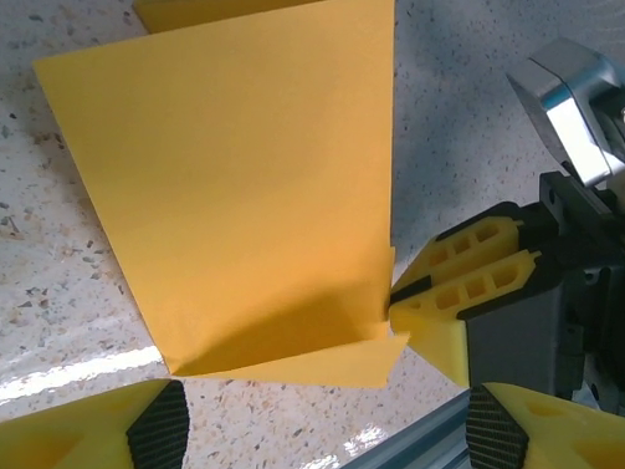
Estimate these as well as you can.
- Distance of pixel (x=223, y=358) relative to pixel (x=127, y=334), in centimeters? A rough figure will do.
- Around 4 centimeters
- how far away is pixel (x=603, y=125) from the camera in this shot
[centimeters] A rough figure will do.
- Around 15 centimeters
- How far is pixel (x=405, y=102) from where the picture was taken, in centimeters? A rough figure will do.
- Around 24 centimeters
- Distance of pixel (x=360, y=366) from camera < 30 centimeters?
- Yes
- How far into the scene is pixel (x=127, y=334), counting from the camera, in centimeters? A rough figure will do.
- Around 15 centimeters
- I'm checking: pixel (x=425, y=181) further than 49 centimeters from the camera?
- No
